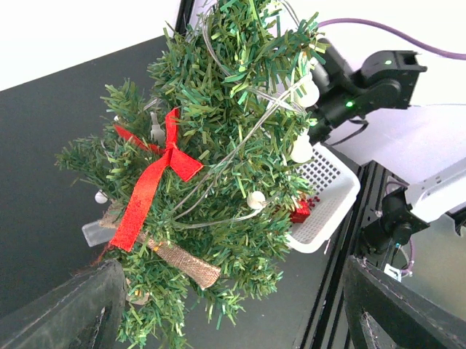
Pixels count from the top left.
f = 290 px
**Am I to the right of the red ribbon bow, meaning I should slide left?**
Yes.

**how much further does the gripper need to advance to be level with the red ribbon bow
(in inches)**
Approx. 3.0 inches.

